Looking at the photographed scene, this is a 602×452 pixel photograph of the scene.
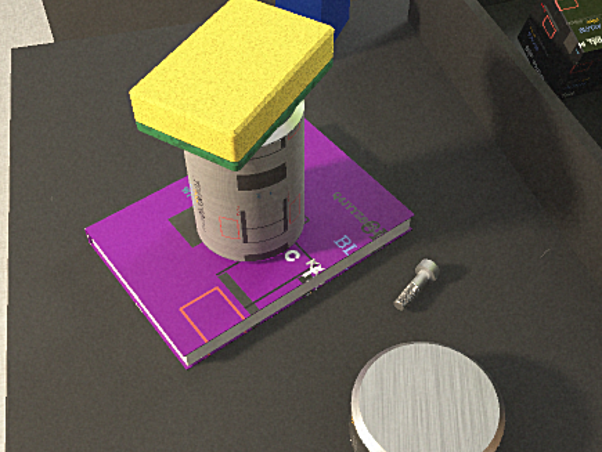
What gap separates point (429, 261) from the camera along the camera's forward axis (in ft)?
1.70

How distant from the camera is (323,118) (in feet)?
2.08

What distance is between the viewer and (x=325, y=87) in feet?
2.15

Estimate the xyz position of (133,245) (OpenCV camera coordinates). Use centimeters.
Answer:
(-11.3, 1.3, 52.5)

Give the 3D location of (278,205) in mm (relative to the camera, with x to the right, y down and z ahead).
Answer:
(-14, -12, 478)

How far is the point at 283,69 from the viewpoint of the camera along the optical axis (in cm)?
42.7

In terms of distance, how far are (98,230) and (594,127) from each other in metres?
0.39

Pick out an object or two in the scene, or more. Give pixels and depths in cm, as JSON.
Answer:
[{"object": "can", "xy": [425, 419], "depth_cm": 42.1}, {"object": "bolt", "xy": [422, 277], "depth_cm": 51.4}, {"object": "book", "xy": [240, 293], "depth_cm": 49.9}]

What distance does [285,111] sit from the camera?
0.44 meters

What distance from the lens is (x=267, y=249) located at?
504 mm

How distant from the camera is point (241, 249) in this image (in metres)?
0.50

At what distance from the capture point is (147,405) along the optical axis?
0.47m
